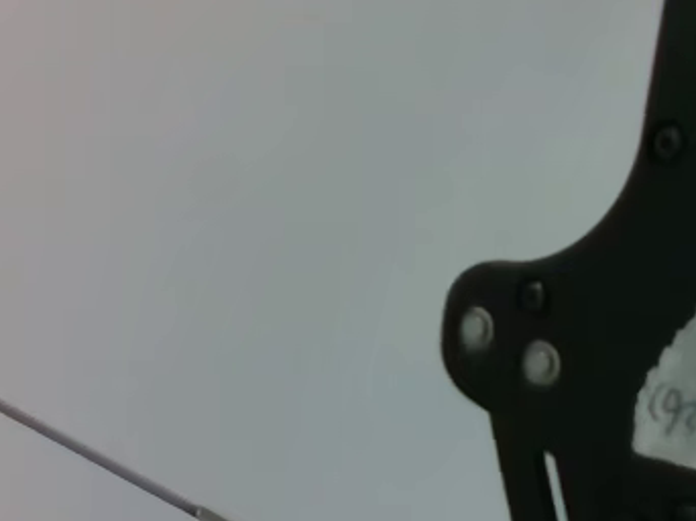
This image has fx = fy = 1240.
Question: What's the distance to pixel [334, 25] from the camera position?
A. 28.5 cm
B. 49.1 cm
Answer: B. 49.1 cm

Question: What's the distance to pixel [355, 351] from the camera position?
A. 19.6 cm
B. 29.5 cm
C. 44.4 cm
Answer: C. 44.4 cm

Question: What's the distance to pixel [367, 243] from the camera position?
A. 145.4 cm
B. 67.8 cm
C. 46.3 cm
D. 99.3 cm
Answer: C. 46.3 cm

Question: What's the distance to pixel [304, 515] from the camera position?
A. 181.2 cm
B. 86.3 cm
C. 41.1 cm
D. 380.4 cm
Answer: C. 41.1 cm

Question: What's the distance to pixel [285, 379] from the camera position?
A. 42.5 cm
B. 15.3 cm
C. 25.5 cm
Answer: A. 42.5 cm

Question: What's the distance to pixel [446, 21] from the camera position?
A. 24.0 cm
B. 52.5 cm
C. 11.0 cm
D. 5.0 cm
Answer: B. 52.5 cm

